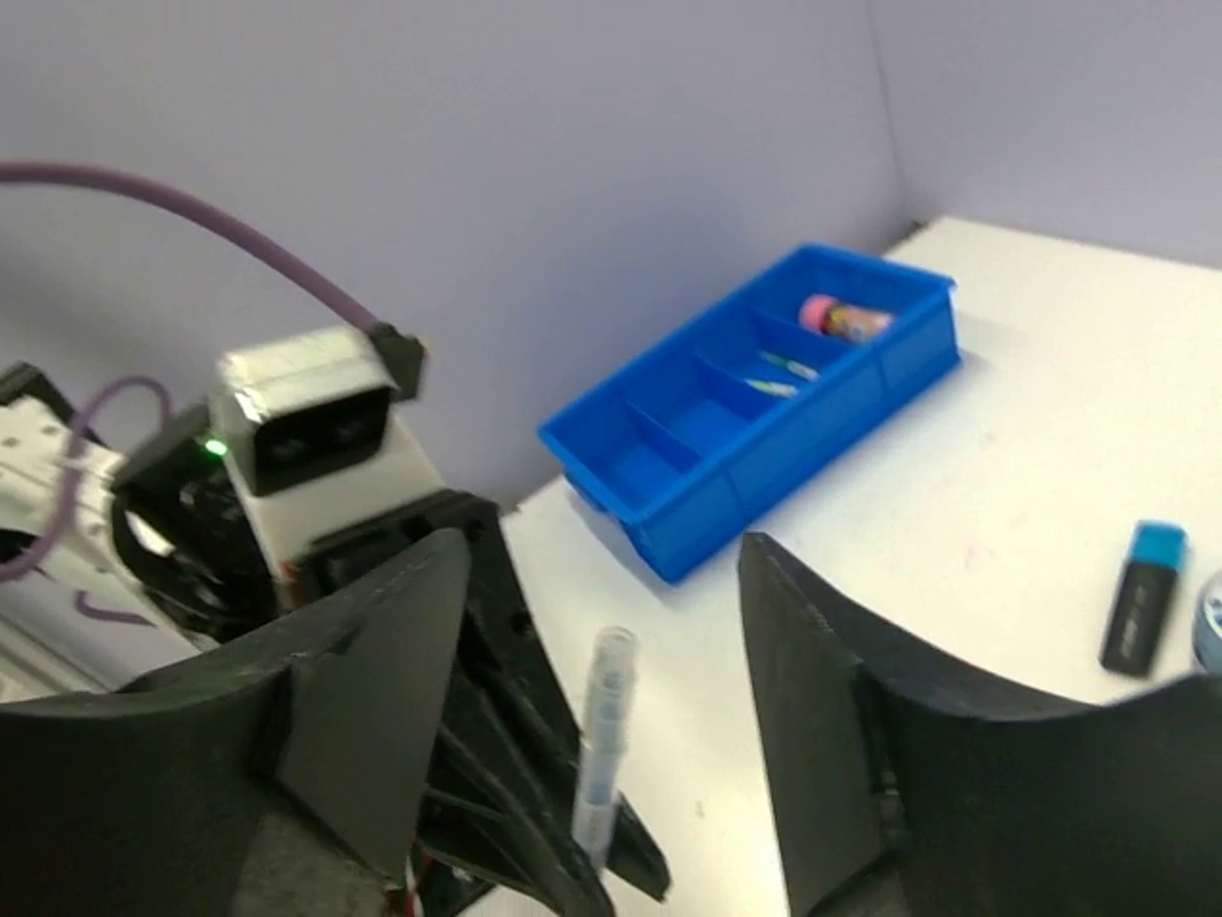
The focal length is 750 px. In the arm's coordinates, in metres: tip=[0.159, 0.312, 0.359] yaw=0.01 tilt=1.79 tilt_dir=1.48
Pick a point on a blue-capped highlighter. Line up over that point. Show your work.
Blue-capped highlighter: at (1156, 554)
Spot straight below the gripper: below the image
Offset right in the image ≈ 0.214 m
Offset up in the image ≈ 0.221 m
Image right, in the arm's axes = (cos(yaw), sin(yaw)) = (cos(0.01), sin(0.01)) = (1.000, 0.010)
Image up, in the arm's axes = (-sin(yaw), cos(yaw)) = (-0.010, 1.000)
Move = offset right × image right + offset up × image up = 0.214 × (1.000, 0.010) + 0.221 × (-0.010, 1.000) = (0.212, 0.223) m
Goal = tip + move = (0.159, 0.312) + (0.212, 0.223) = (0.371, 0.535) m
Length of the move = √(0.212² + 0.223²) = 0.308 m
Lined up already (within 0.02 m)? 0.308 ≥ 0.02, so no
